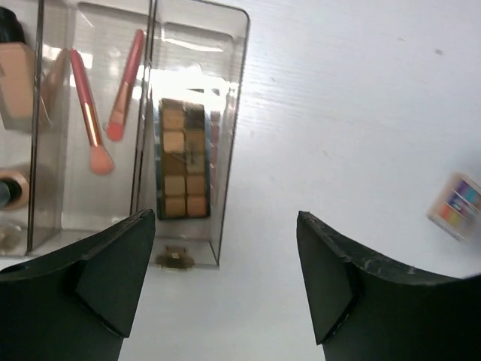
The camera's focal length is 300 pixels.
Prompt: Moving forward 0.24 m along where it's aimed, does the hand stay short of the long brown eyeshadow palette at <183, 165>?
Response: No

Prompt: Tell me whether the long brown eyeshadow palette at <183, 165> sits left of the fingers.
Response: Yes

